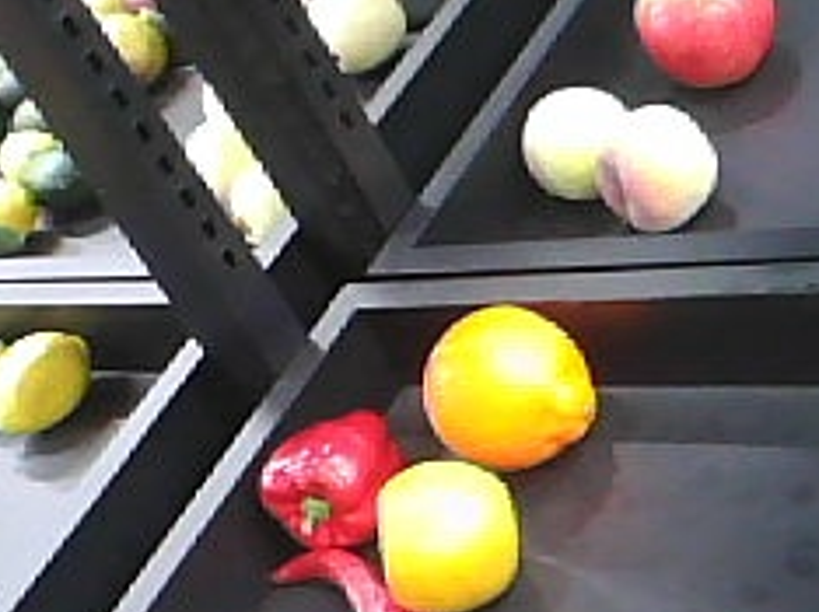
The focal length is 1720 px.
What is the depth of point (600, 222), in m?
1.164
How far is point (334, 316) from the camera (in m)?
1.108
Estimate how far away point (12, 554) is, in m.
1.194
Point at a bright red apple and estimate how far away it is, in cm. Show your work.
Location: (705, 12)
Edge pixels: (635, 15), (775, 15)
Apparent size = 775 − 635 = 140 px
Real size ≈ 9.7 cm
Distance = focal length × real size / apparent size = 1720 × 9.7 / 140 = 119.2 cm
